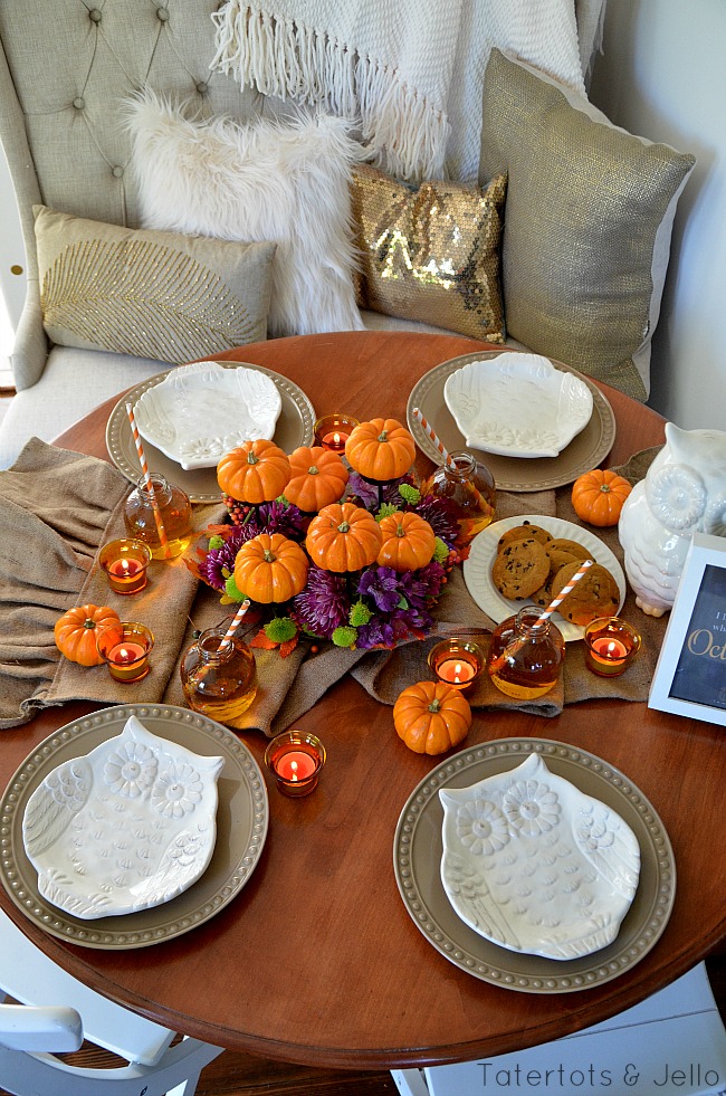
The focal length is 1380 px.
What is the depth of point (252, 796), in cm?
155.2
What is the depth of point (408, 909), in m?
1.472
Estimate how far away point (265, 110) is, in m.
2.524
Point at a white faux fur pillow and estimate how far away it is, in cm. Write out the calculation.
Location: (258, 199)
Opposite edges: (133, 98), (361, 322)
Apparent size = √((361 - 133)² + (322 - 98)²) = 320 px
Real size ≈ 55.3 cm
Distance from the camera = focal length · real size / apparent size = 1380 · 55.3 / 320 = 238.5 cm
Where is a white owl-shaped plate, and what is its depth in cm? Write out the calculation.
Location: (123, 825)
Opposite edges: (38, 887), (221, 758)
Apparent size = √((221 - 38)² + (887 - 758)²) = 224 px
Real size ≈ 24.8 cm
Distance from the camera = focal length · real size / apparent size = 1380 · 24.8 / 224 = 152.8 cm
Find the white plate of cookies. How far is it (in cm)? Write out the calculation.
Location: (543, 571)
Opposite edges: (468, 555), (624, 588)
Apparent size = √((624 - 468)² + (588 - 555)²) = 159 px
Real size ≈ 19.9 cm
Distance from the camera = focal length · real size / apparent size = 1380 · 19.9 / 159 = 172.7 cm
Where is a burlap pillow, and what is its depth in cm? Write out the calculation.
Location: (580, 224)
Opposite edges: (533, 69), (630, 394)
Apparent size = √((630 - 533)² + (394 - 69)²) = 339 px
Real size ≈ 57.1 cm
Distance from the camera = focal length · real size / apparent size = 1380 · 57.1 / 339 = 232.4 cm
